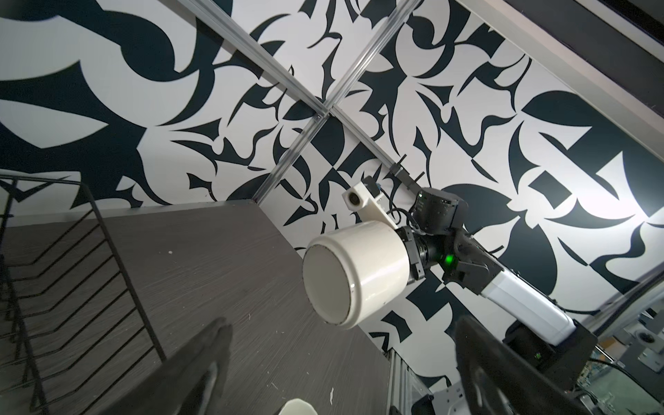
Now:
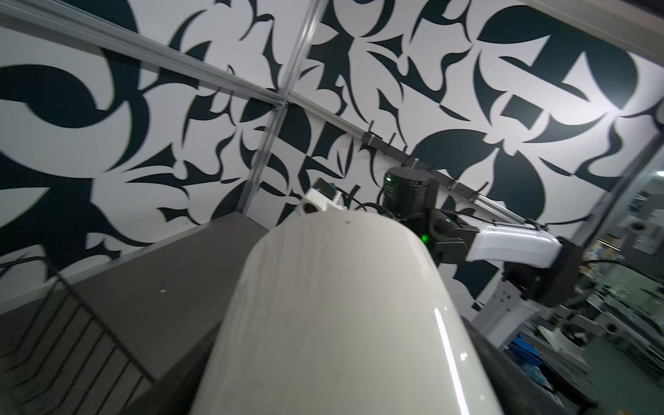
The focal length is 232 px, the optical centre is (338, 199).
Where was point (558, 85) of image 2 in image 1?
[591, 175]
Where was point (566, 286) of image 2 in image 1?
[568, 374]
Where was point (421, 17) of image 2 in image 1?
[473, 76]
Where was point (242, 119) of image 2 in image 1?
[285, 117]
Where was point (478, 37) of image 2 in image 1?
[523, 109]
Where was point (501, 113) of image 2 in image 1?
[530, 185]
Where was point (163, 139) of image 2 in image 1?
[215, 113]
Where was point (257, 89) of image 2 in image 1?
[308, 94]
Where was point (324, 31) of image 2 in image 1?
[380, 62]
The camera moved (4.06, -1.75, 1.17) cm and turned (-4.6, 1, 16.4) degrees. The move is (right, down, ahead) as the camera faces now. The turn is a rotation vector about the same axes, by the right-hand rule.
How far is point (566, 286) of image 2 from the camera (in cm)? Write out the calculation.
Match in image 1: (568, 374)
Lens distortion: small, but non-square pixels can throw off triangulation
Depth by eye: about 38.5 cm
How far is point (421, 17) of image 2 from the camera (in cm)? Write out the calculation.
Match in image 1: (473, 76)
Lens distortion: small, but non-square pixels can throw off triangulation
Depth by eye: about 68.4 cm
